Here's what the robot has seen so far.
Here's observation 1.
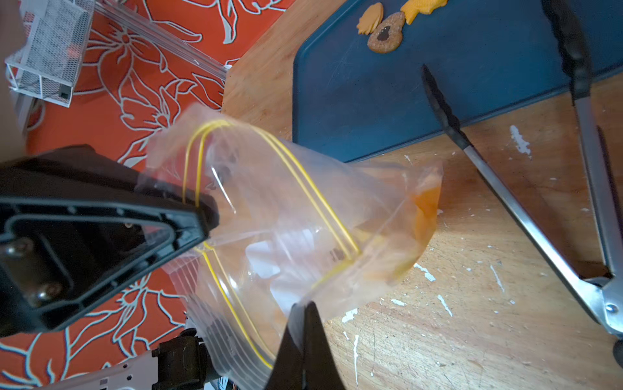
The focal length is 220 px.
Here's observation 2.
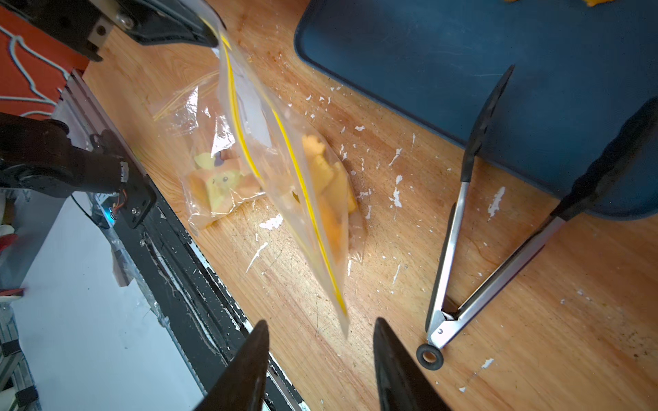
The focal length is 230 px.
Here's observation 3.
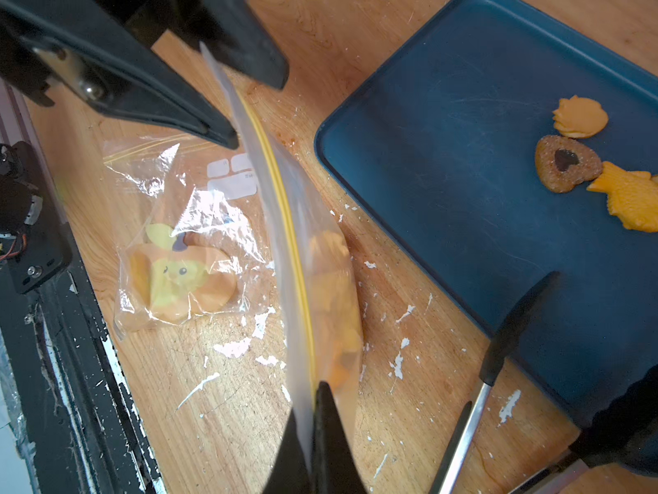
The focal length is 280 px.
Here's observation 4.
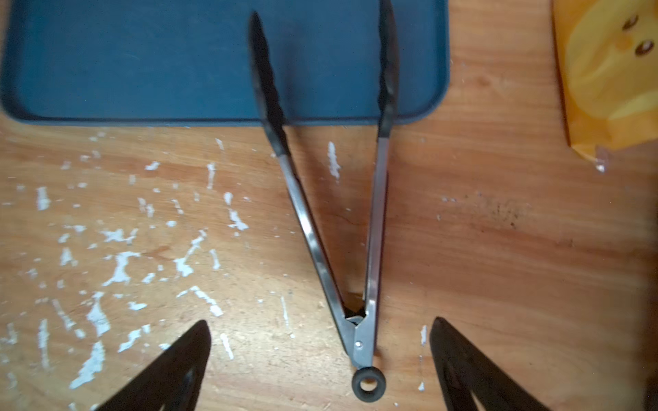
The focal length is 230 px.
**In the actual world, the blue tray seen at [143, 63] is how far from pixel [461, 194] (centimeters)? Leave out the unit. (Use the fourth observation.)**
29.1

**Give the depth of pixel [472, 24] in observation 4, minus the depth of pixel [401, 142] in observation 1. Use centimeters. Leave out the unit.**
-7.7

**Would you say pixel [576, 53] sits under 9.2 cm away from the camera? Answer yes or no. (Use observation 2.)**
no

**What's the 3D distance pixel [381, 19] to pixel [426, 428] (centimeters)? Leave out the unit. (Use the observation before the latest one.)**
41.2

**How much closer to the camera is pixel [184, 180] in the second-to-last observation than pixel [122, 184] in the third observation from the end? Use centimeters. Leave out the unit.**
8.0

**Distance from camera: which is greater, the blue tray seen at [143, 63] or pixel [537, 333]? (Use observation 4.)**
blue tray seen at [143, 63]

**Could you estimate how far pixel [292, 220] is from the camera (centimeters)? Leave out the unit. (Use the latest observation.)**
18.5

